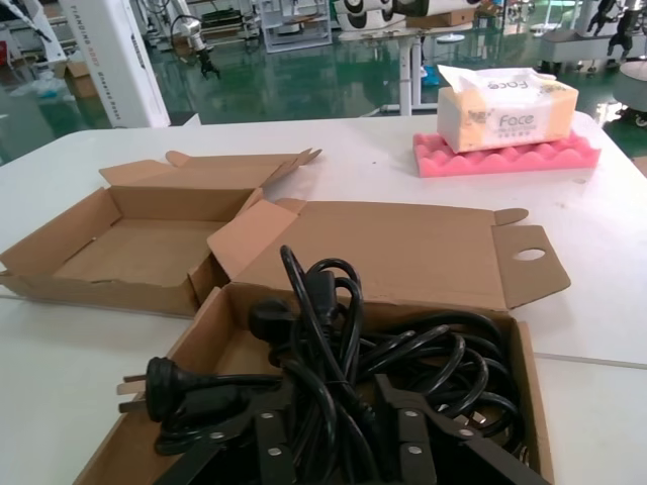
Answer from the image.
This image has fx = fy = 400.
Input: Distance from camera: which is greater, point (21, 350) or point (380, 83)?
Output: point (380, 83)
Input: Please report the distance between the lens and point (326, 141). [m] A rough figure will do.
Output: 0.71
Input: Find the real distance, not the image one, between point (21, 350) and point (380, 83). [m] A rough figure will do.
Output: 3.64
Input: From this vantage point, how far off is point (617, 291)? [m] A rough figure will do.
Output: 0.34
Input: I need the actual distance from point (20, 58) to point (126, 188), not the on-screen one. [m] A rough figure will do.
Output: 6.64
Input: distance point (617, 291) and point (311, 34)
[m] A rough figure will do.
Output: 5.39
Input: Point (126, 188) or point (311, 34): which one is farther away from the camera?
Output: point (311, 34)
